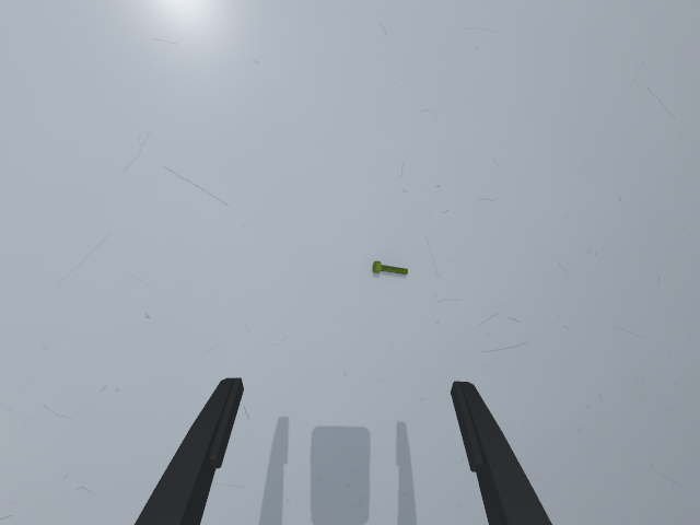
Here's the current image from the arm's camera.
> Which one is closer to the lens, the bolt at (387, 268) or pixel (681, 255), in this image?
the bolt at (387, 268)
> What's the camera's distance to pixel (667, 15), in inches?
9.8 in
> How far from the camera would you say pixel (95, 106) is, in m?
0.171 m
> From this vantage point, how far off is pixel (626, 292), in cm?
27.5 cm
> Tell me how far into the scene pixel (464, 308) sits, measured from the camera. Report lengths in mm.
240 mm
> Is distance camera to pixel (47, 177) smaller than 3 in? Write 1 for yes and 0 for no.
0
